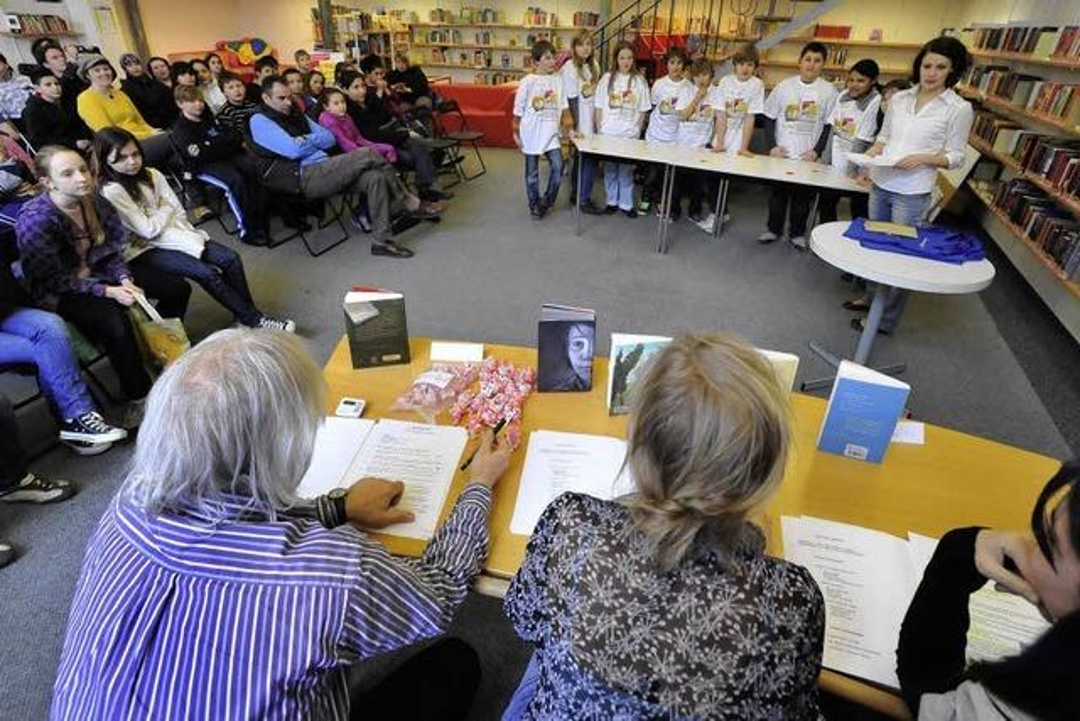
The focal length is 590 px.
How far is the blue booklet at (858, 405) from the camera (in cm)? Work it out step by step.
Opposite edges: (875, 370), (846, 458)
Real span across the line of sight ≈ 21.6 cm
Span in the image = sqrt((875 - 846)^2 + (458 - 370)^2) = 93 px
Depth = focal length * real span / span in the image = 590 * 21.6 / 93 = 137.0 cm
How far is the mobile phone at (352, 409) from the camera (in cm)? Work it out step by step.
Opposite edges: (336, 407), (365, 409)
Real span across the line of sight ≈ 7.8 cm
Span in the image = sqrt((365 - 336)^2 + (409 - 407)^2) = 29 px
Depth = focal length * real span / span in the image = 590 * 7.8 / 29 = 158.7 cm
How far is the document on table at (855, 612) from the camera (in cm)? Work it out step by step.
Opposite edges: (848, 523), (848, 675)
Real span across the line of sight ≈ 28.5 cm
Span in the image = 675 - 523 = 152 px
Depth = focal length * real span / span in the image = 590 * 28.5 / 152 = 110.6 cm
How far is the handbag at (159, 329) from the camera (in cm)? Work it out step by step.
Opposite edges: (137, 294), (170, 363)
Real span across the line of sight ≈ 34.9 cm
Span in the image = sqrt((170 - 137)^2 + (363 - 294)^2) = 76 px
Depth = focal length * real span / span in the image = 590 * 34.9 / 76 = 270.9 cm
